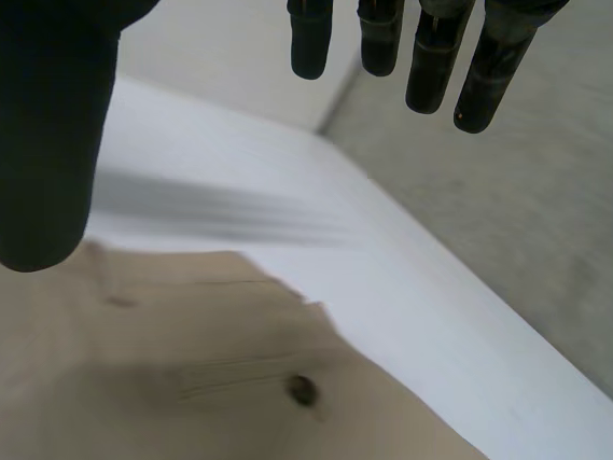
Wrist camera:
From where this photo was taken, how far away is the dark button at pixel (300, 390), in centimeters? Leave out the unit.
29.7
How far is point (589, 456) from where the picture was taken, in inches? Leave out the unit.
16.7
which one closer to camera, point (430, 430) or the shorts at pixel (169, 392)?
shorts at pixel (169, 392)
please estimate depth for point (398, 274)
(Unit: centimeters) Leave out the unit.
55.8
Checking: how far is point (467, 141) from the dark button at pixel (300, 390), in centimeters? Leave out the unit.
59.5
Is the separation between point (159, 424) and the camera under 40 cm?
yes
